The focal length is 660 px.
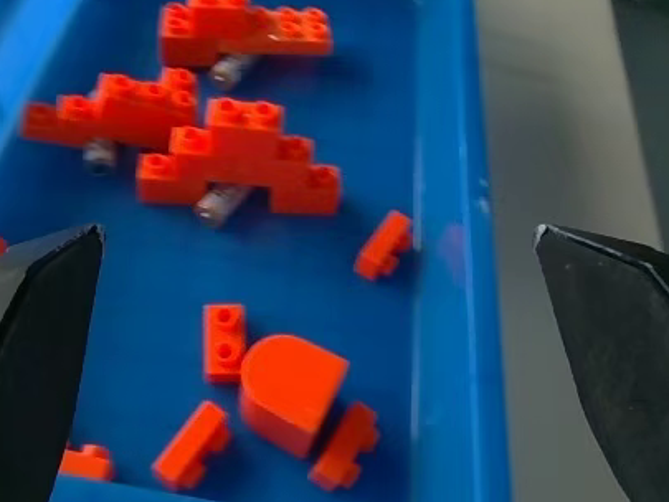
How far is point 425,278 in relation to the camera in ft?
0.894

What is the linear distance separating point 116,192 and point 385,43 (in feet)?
0.560

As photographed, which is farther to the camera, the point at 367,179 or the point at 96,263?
the point at 367,179

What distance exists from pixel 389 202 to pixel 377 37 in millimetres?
113

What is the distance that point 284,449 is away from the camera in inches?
9.12

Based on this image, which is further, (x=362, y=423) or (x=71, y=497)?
(x=362, y=423)

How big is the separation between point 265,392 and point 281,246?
0.080 meters

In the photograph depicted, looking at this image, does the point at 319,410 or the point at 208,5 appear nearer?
the point at 319,410

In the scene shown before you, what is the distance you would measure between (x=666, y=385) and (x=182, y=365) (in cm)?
19.1

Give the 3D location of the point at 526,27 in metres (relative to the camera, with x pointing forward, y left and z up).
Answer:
(0.397, -0.114, 0.134)

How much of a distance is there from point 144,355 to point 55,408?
16.8 centimetres

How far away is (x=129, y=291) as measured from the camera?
25.6 centimetres

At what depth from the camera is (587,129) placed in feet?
1.176

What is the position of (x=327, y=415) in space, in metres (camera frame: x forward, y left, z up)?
(0.242, 0.003, -0.059)

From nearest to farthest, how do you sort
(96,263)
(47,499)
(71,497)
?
1. (47,499)
2. (96,263)
3. (71,497)

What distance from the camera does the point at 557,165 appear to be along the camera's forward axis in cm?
33.8

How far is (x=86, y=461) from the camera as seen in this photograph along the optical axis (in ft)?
0.659

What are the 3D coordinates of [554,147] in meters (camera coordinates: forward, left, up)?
(0.345, -0.111, 0.053)

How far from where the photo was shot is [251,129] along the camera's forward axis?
251 mm

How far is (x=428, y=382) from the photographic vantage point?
24.3 cm

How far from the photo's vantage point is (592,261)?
9.4 centimetres

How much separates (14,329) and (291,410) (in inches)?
5.95

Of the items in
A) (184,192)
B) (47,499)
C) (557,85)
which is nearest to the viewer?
(47,499)
